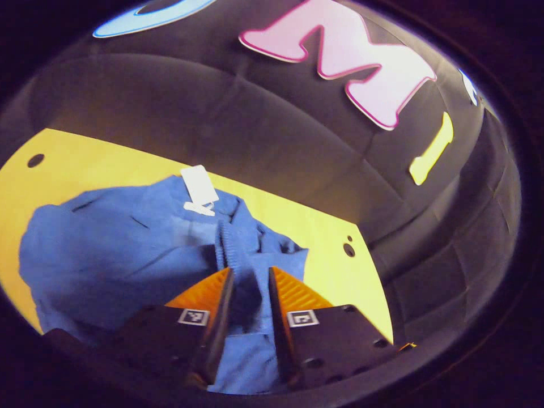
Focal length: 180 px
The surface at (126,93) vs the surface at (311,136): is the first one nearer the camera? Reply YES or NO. YES
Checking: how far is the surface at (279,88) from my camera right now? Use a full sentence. The range from the camera to the surface at (279,88) is 265 mm.
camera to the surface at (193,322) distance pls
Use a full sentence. The surface at (193,322) sits 60 mm from the camera.
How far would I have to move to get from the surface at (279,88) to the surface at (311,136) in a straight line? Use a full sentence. The direct distance between the surface at (279,88) and the surface at (311,136) works out to 139 mm.
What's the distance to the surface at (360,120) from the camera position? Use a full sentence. The surface at (360,120) has a depth from the camera of 325 mm.
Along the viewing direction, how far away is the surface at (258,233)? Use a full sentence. Relative to the camera, the surface at (258,233) sits at a depth of 369 mm.
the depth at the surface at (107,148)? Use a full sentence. Seen from the camera, the surface at (107,148) lies at a depth of 280 mm.
